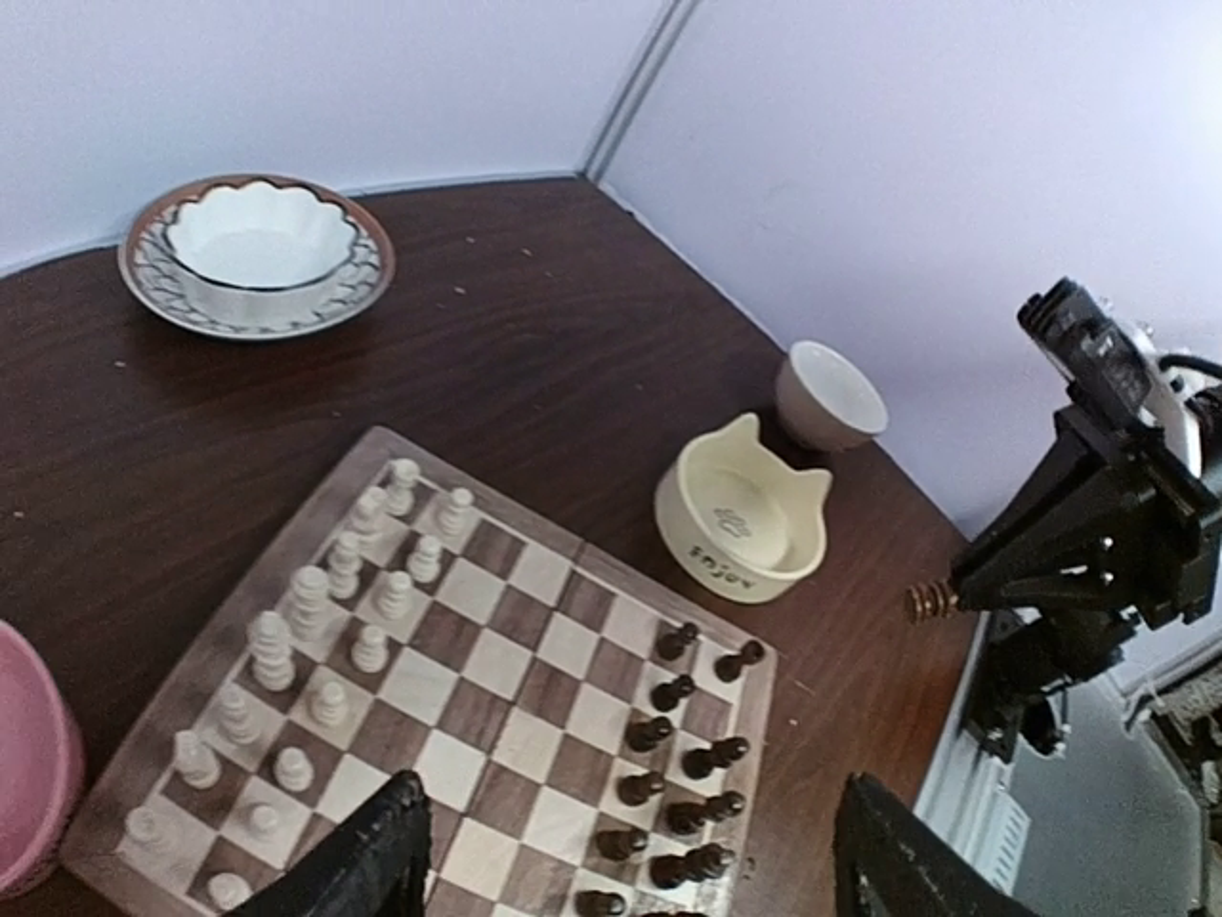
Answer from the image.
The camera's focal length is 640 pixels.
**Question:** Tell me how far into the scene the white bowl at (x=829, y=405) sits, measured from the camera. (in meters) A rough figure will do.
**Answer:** approx. 0.54 metres

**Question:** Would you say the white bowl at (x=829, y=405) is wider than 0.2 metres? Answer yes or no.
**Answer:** no

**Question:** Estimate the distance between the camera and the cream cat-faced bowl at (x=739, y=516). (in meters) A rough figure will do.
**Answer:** approx. 0.48 metres

